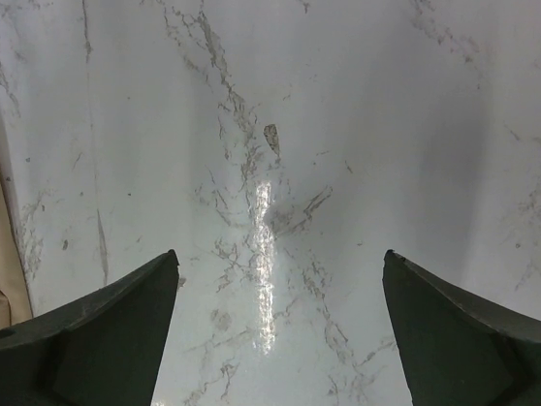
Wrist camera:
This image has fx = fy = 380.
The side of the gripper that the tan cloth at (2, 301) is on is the left.
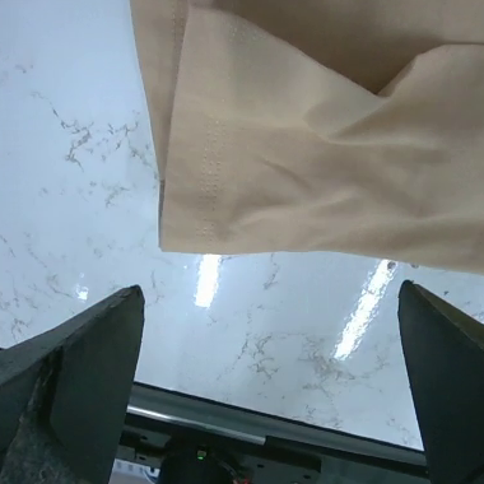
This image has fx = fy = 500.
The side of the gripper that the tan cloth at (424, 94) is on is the right.
